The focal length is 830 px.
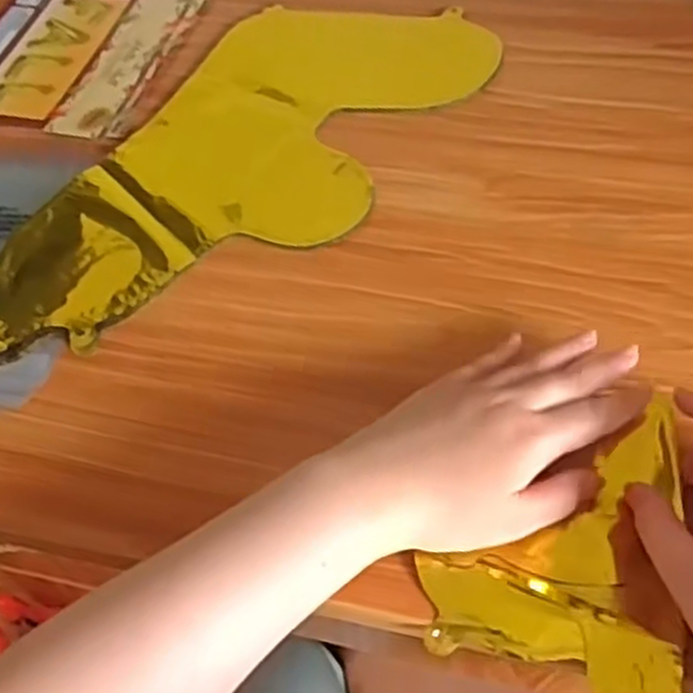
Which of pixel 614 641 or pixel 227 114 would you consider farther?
pixel 227 114

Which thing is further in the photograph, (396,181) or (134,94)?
(134,94)

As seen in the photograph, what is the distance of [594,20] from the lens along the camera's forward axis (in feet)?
2.185

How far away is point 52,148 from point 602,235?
1.297 feet

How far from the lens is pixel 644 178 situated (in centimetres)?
55.5

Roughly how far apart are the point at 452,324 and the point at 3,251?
0.979 feet

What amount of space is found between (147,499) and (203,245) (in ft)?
0.575

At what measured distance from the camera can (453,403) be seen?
0.409m

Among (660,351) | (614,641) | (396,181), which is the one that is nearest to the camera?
(614,641)

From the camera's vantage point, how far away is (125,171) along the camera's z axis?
589mm

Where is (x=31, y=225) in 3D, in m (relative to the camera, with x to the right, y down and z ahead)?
(-0.214, -0.082, 0.562)

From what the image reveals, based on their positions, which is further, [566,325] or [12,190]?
[12,190]

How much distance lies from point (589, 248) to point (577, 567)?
0.713 feet

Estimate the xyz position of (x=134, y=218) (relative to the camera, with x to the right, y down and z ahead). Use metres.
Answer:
(-0.143, -0.087, 0.560)

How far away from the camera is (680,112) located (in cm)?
58.9

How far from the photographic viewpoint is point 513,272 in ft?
1.719

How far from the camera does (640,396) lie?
429mm

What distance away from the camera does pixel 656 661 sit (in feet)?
1.224

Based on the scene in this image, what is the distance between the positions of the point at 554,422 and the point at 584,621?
0.307 feet

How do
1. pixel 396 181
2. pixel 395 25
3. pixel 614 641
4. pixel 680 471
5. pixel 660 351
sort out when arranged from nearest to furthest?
pixel 614 641 < pixel 680 471 < pixel 660 351 < pixel 396 181 < pixel 395 25

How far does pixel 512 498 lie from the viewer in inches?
15.27

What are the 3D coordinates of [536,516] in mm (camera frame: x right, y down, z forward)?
(91, 81, 393)

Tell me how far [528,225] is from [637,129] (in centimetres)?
11.8
